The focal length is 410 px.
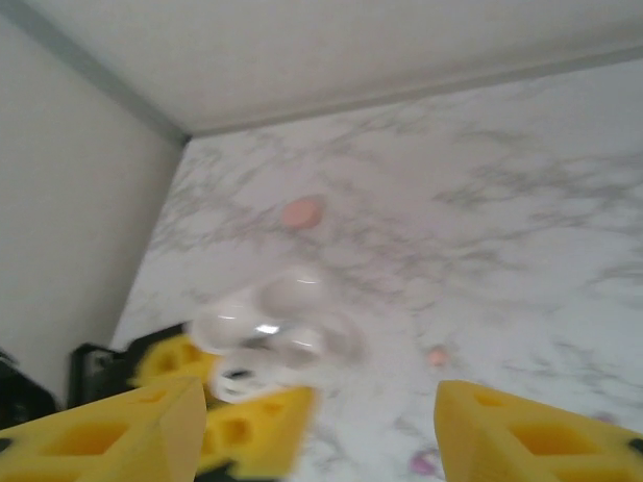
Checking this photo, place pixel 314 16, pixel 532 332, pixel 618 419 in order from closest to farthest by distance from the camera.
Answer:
pixel 618 419
pixel 532 332
pixel 314 16

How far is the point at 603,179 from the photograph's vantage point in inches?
17.09

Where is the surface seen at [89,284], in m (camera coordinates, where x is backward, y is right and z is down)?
(-0.762, -0.435, 0.082)

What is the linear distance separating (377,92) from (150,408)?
64.9 cm

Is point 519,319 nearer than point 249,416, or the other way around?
point 249,416

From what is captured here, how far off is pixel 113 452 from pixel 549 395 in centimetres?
41.9

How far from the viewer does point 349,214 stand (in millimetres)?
583

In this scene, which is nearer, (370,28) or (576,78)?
(576,78)

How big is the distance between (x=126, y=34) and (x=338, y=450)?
0.692 metres

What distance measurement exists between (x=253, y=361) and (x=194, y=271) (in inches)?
22.75

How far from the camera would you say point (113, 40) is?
68.2 cm

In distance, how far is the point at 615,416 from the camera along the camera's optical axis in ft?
1.161

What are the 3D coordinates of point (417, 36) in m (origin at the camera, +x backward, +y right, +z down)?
(-0.543, 0.127, -0.271)

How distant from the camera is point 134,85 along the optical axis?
0.794 meters

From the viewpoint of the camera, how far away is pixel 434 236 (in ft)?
1.658

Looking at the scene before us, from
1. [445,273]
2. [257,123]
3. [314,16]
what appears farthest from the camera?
[257,123]

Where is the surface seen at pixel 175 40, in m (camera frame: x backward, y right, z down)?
(-0.647, -0.232, -0.320)

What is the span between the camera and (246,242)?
2.177ft

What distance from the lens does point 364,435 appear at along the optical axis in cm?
45.0

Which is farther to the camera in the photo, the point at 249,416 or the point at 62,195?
the point at 62,195

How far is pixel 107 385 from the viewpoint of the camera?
0.172 m

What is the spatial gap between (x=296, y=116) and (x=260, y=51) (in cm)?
13.5

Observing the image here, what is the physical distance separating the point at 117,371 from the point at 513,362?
36.8 centimetres
